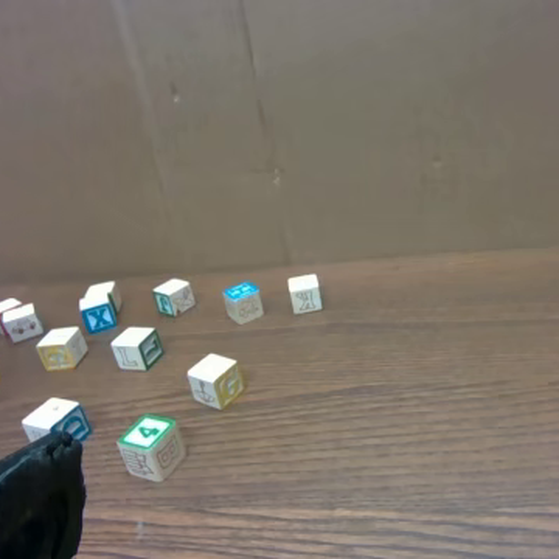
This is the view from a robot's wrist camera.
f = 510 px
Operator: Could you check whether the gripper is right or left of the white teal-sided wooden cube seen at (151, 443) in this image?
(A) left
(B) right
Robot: (B)
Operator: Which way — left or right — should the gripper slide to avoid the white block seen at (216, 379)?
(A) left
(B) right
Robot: (B)
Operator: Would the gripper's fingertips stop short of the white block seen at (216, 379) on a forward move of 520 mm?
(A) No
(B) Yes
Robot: (A)
